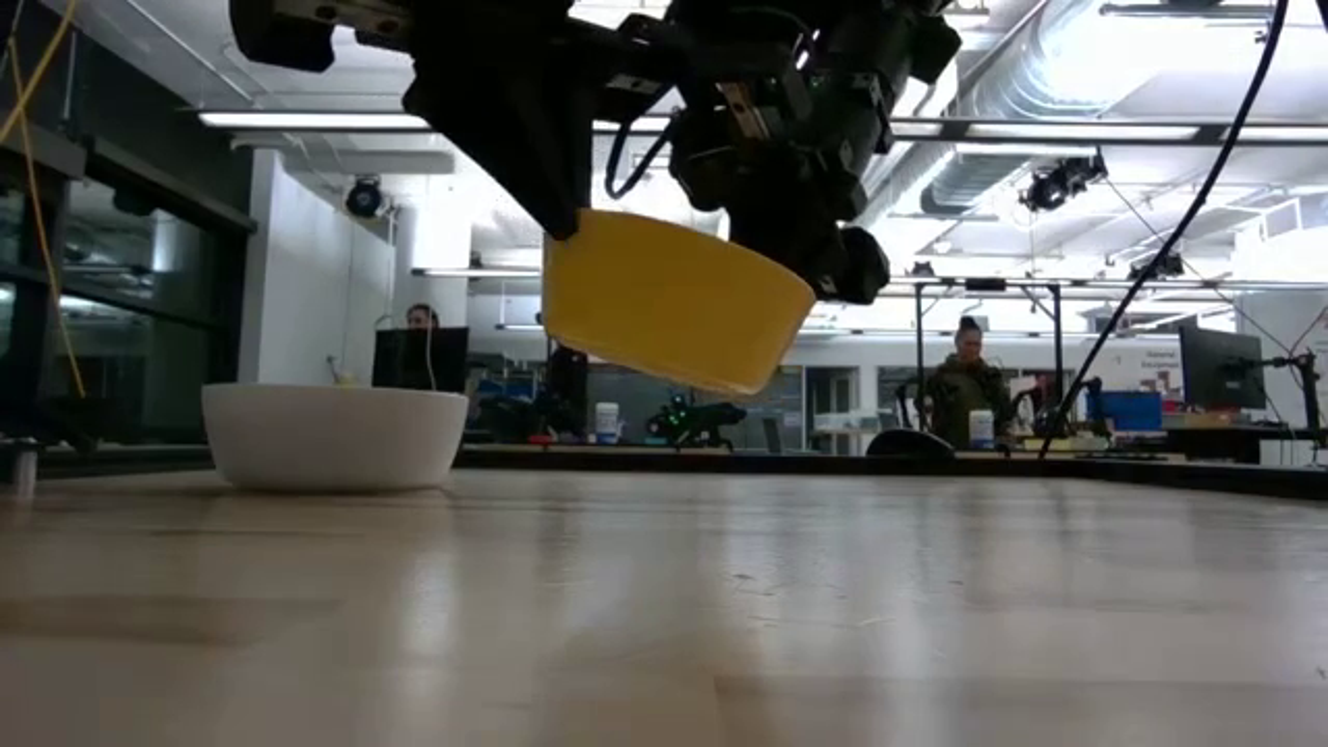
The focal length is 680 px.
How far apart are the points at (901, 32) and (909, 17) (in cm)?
1.2
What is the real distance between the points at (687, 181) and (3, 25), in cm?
39.4
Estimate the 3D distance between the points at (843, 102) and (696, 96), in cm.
8.0
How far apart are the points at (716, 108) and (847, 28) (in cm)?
9.3
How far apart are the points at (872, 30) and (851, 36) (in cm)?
1.2
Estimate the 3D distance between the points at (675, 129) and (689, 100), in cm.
6.6
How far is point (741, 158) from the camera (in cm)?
38.0
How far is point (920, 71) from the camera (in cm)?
39.9
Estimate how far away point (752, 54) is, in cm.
28.1
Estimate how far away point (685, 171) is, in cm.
39.5
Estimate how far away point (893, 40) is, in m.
0.359
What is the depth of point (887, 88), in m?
0.357
